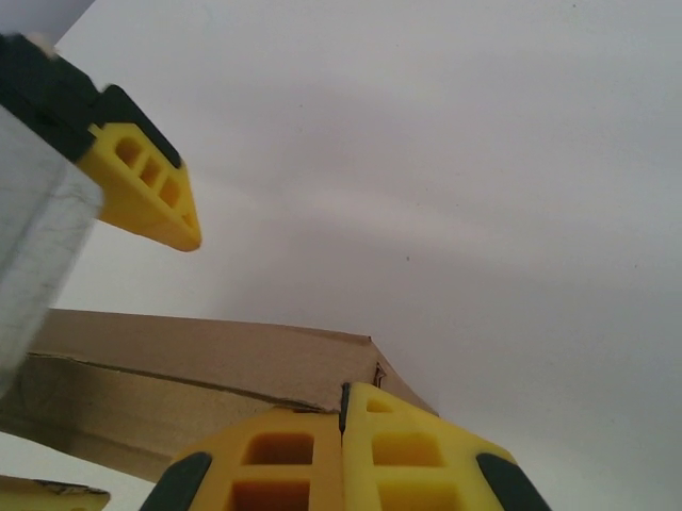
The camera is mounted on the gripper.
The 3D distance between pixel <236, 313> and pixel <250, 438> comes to eight inches.
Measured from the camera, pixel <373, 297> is nine inches away.
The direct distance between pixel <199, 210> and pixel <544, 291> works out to nine inches.
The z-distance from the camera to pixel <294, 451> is three inches.
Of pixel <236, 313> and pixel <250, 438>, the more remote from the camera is pixel <236, 313>.
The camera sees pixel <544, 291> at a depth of eight inches.
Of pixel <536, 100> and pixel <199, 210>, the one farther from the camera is pixel <199, 210>.
